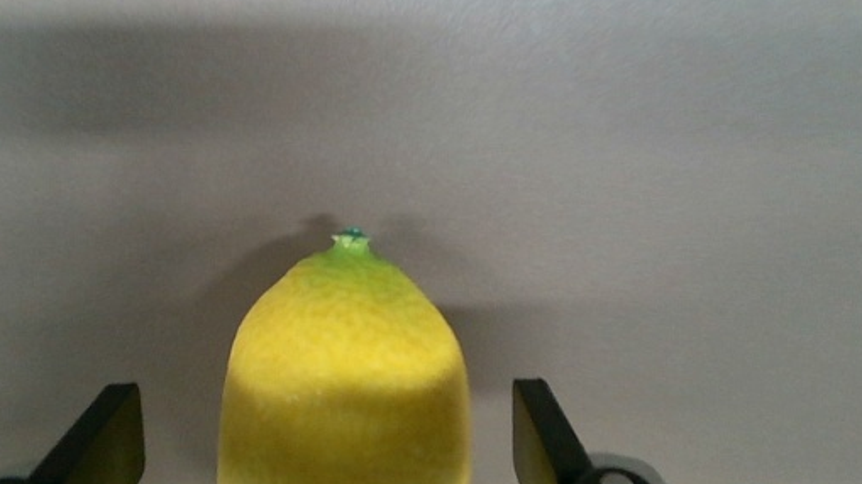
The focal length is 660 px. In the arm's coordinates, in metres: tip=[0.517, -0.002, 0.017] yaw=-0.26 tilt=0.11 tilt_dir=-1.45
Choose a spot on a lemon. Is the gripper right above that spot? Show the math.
Lemon: pixel (342, 459)
Spot straight below the gripper: (328, 391)
Offset right in the picture ≈ 0.004 m
Offset up in the picture ≈ 0.009 m (measured parallel to the ground, though from here the point appears below the landing spot)
Picture right, in the arm's axes = (cos(yaw), sin(yaw)) = (cos(-0.26), sin(-0.26)) = (0.966, -0.257)
Picture up, in the arm's axes = (-sin(yaw), cos(yaw)) = (0.257, 0.966)
Move = offset right * picture right + offset up * picture up = 0.004 * (0.966, -0.257) + 0.009 * (0.257, 0.966) = (0.006, 0.008) m
Target = tip + move = (0.517, -0.002) + (0.006, 0.008) = (0.523, 0.006) m
Distance to move = sqrt(0.006^2 + 0.008^2) = 0.010 m
Lined up (within 0.02 m)? 0.010 < 0.02, so yes
